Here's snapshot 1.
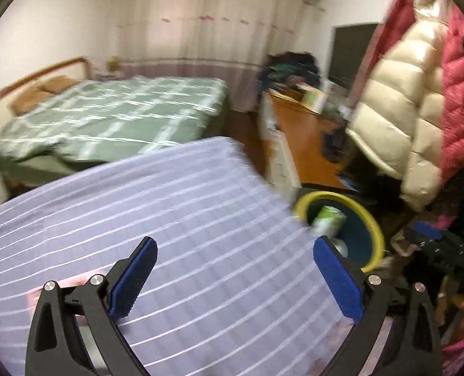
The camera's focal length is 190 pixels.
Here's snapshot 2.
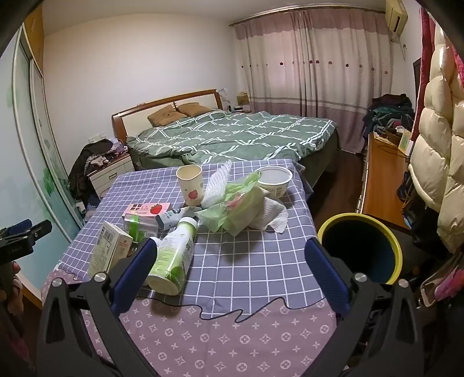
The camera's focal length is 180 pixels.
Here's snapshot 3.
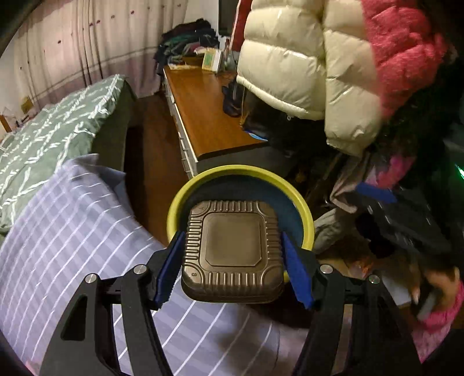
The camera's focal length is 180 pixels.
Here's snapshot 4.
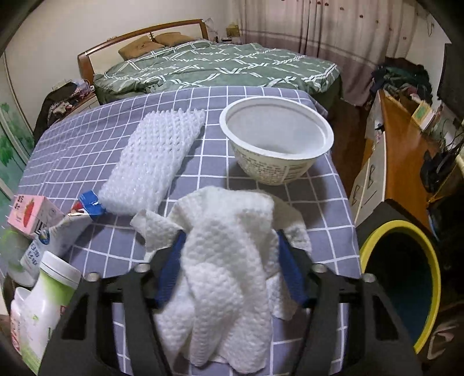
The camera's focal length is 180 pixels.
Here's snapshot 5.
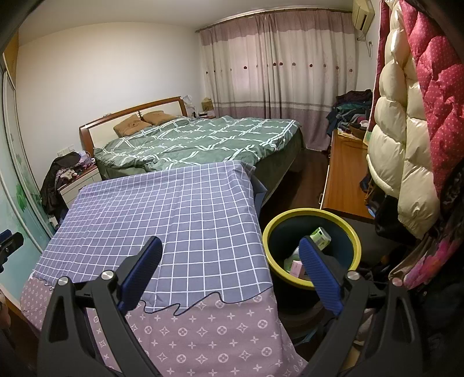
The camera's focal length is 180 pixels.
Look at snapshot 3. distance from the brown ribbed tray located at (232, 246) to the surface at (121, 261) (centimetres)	15.8
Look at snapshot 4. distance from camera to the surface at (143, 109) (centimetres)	24.1
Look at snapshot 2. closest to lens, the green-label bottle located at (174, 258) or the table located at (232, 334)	table
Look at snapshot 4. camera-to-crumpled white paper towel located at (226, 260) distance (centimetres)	7.9
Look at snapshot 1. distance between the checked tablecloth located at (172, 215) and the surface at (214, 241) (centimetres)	8.0
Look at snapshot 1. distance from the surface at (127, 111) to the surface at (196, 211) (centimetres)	109.4
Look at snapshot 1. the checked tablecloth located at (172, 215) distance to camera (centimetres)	29.1
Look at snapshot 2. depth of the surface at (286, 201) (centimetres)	41.0
